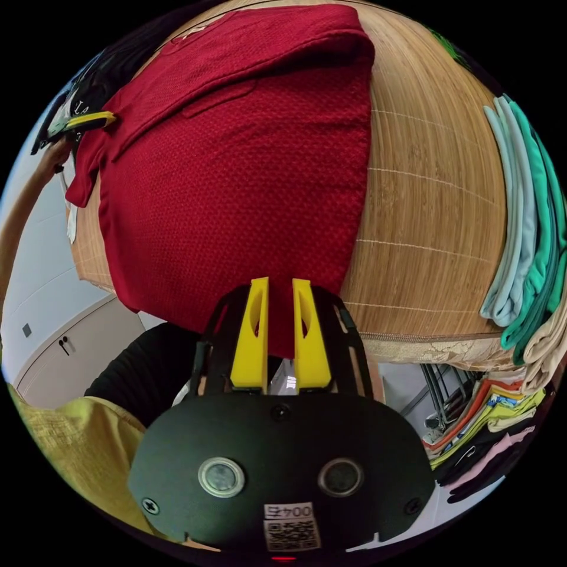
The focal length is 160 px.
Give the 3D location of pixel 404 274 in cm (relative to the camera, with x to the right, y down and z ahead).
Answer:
(12.2, -1.3, 14.1)

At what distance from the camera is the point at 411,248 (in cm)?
12.9

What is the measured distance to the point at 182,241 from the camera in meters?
0.189

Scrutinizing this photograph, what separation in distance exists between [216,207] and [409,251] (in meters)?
0.205

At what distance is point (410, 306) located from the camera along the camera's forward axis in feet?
0.492

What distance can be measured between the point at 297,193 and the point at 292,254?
57 millimetres

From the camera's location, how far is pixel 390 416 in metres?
0.040

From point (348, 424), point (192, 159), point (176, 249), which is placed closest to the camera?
point (348, 424)

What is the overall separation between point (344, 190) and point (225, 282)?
16.1 centimetres

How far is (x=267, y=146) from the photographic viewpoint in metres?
0.121

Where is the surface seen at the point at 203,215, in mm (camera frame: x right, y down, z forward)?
(-93, -84, 167)

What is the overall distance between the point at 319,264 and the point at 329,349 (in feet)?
0.311

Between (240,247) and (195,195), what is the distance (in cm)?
8.8

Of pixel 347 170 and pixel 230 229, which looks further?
pixel 230 229

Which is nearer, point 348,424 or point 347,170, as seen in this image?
point 348,424

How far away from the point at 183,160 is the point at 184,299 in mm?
196

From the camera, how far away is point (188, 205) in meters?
0.166

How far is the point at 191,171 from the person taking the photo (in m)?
0.148

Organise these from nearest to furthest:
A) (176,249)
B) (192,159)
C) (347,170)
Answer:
(347,170)
(192,159)
(176,249)

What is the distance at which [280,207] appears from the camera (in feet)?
0.470

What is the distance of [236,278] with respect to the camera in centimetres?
18.5

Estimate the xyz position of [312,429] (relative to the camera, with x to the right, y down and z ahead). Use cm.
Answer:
(0.9, 4.4, 4.0)

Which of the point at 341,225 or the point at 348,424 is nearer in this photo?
the point at 348,424
